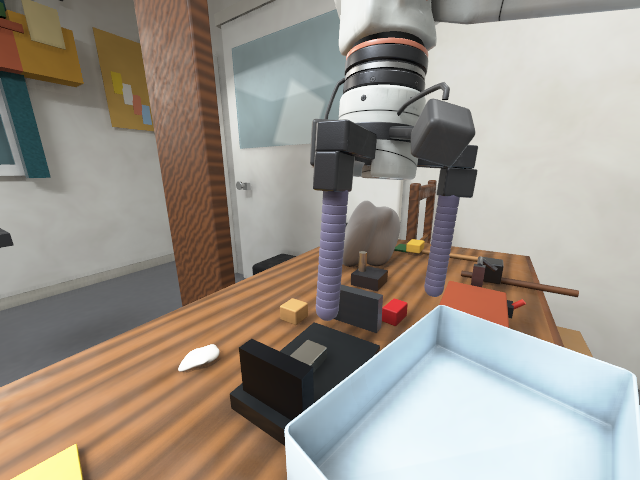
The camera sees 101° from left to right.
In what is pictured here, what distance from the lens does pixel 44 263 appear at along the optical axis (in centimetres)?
224.0

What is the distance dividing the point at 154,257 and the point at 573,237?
11.658ft

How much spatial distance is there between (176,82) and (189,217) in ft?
1.66

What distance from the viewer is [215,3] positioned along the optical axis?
7.040ft

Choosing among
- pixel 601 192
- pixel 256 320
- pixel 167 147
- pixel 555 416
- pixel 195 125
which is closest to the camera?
pixel 555 416

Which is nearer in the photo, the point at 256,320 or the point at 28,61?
the point at 256,320

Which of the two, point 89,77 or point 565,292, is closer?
point 565,292

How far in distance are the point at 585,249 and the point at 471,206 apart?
0.53m

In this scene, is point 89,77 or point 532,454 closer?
point 532,454

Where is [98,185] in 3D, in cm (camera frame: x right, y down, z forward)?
(-208.5, -51.3, 247.8)

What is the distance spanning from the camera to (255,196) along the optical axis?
2273 mm

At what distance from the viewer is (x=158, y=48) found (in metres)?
0.98

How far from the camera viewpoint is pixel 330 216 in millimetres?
170

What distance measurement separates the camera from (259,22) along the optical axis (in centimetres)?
187.0

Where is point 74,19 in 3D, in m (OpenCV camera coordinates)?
(-2.051, -1.842, 2.199)

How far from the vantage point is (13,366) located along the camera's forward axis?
1463mm

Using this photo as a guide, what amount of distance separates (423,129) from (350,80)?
9.7 cm

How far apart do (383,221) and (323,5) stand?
5.129 ft

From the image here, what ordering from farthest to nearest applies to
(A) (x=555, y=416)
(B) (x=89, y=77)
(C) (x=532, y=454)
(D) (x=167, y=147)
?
(B) (x=89, y=77)
(D) (x=167, y=147)
(A) (x=555, y=416)
(C) (x=532, y=454)

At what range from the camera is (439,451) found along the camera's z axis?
265 millimetres

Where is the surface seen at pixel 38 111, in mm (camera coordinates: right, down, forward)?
(-2243, -1024, 2097)

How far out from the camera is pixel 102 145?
2464mm

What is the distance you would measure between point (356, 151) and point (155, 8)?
49.16 inches
